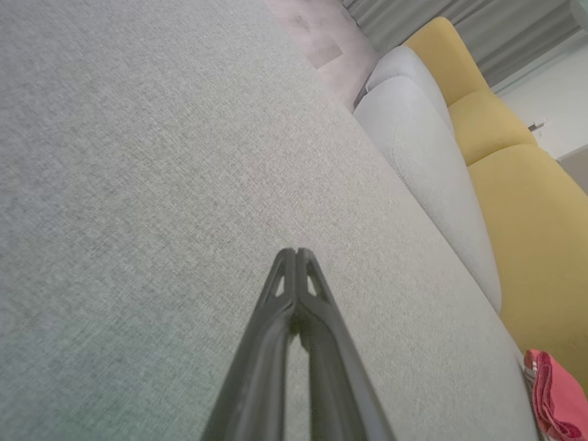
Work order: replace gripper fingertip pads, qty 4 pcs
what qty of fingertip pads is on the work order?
4 pcs
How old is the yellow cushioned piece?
Can't tell from a photo.
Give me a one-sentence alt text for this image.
A gripper points over a light grey surface, with yellow and pale grey cushions and a bit of reddish-pink fabric off to the right.
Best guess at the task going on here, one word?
Tidying
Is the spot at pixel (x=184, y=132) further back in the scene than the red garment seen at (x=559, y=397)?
no
